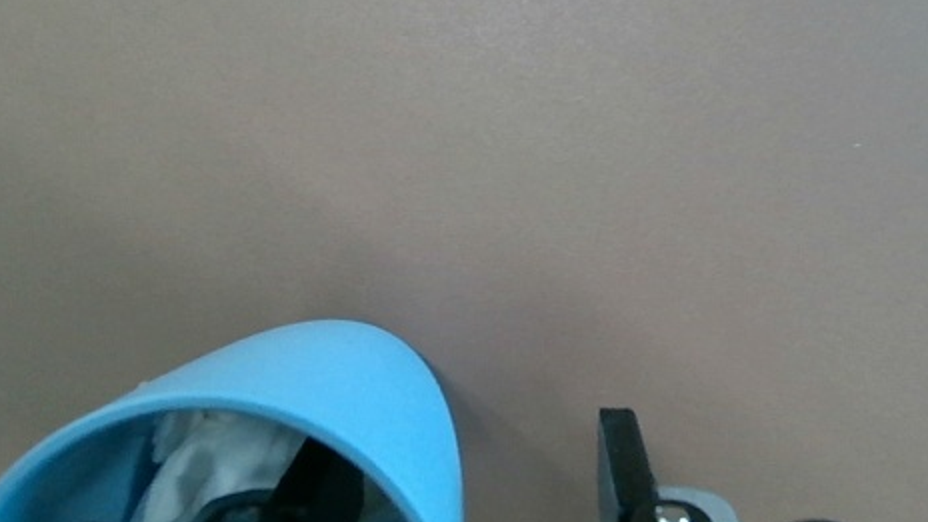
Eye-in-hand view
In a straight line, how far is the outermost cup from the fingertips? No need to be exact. 4 cm
